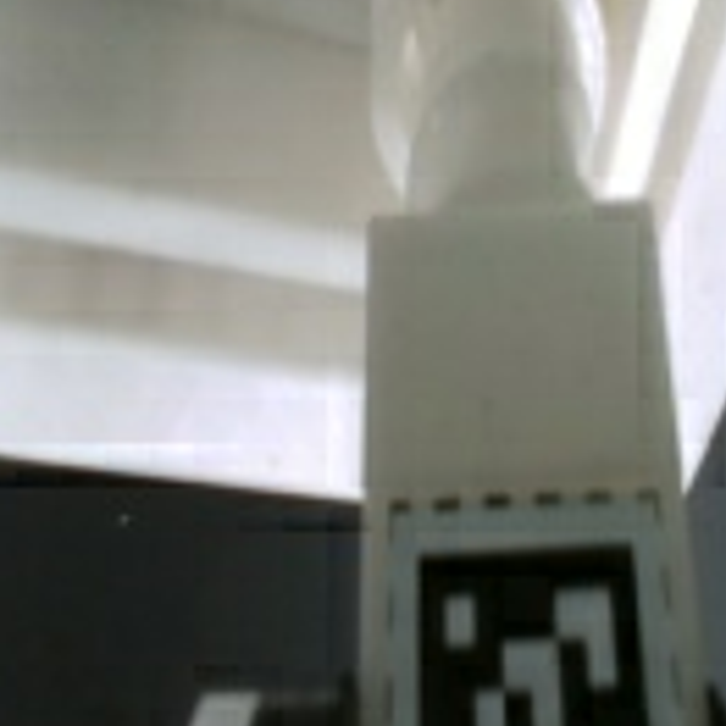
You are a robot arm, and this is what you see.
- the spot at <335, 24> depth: 14.6 cm.
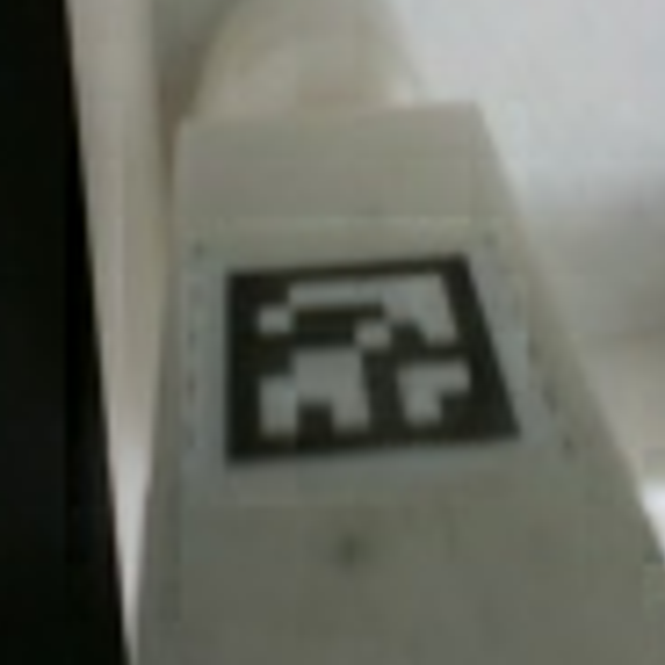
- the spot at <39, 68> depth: 15.0 cm.
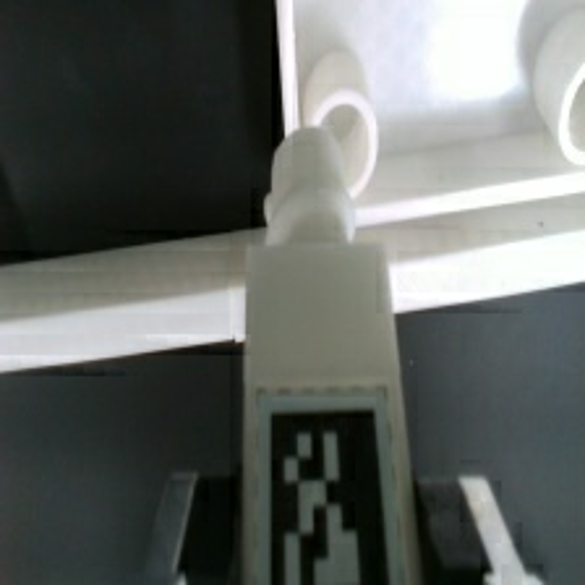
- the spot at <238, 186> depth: 22.9 cm.
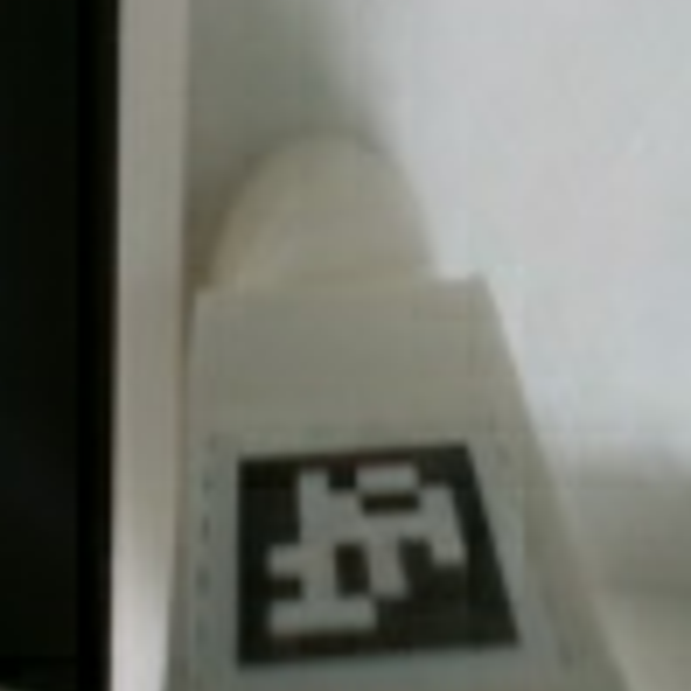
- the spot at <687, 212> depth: 15.2 cm.
